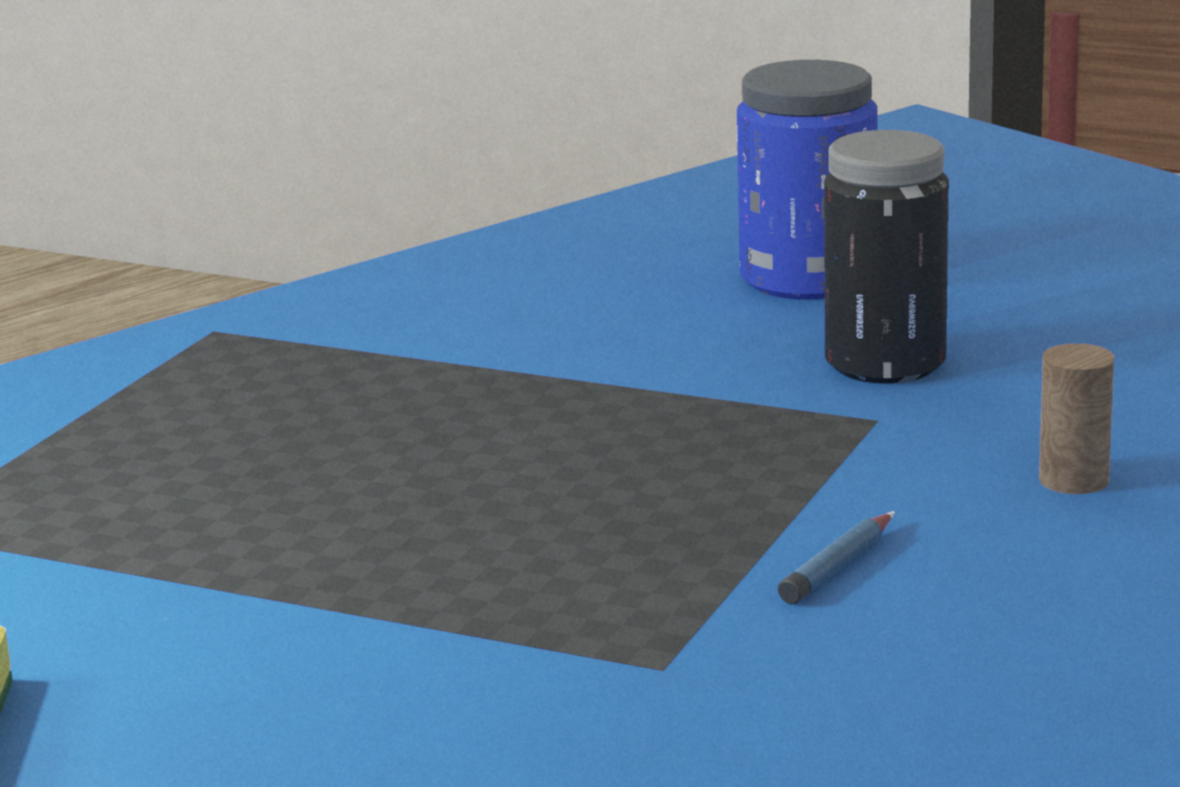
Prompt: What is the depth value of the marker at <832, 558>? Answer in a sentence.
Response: The range from the camera to the marker at <832, 558> is 1.21 m.

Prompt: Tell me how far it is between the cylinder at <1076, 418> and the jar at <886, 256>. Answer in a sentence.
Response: The jar at <886, 256> lies at a distance from the cylinder at <1076, 418> of about 0.17 m.

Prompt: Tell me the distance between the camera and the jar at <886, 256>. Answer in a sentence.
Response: The camera is separated from the jar at <886, 256> by 1.40 m.

